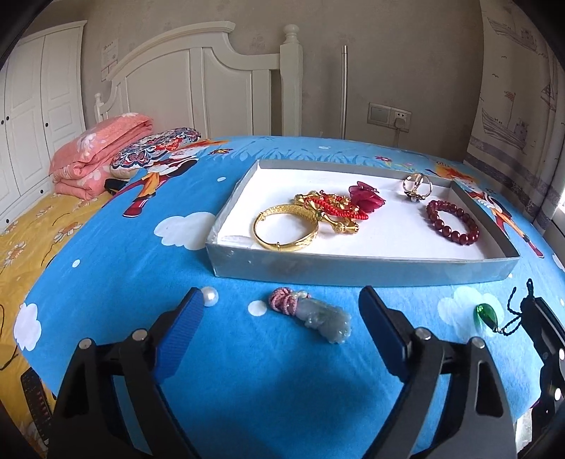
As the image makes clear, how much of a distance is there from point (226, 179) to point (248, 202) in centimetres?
10.3

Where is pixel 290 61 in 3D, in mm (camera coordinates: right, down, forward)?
(31, -618, 612)

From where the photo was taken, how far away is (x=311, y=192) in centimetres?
23.7

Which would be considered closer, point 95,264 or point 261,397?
point 261,397

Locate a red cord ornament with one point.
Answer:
(335, 207)

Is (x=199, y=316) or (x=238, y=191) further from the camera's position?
(x=238, y=191)

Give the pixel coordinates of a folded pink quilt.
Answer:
[99,159]

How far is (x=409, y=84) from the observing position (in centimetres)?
57.2

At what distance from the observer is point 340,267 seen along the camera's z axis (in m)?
0.134

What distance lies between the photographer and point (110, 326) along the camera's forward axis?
0.367ft

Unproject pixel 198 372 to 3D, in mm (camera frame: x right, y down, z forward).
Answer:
(-47, 79, 98)

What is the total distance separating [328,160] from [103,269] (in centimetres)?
36.6

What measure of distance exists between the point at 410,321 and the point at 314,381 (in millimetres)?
76

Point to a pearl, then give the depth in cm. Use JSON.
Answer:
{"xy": [211, 296], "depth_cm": 13.2}

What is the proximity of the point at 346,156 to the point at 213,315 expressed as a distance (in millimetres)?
362

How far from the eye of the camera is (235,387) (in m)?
0.093

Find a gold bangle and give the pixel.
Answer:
(286, 231)

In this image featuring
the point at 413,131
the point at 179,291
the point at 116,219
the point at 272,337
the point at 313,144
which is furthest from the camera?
the point at 413,131

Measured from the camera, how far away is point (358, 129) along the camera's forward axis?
74.8 cm

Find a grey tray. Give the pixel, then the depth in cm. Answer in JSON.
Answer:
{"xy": [353, 270], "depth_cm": 13.5}

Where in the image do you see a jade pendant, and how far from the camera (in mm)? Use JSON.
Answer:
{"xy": [325, 320], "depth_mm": 116}

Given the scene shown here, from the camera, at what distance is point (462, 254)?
0.164 m

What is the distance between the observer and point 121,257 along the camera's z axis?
16.9 centimetres
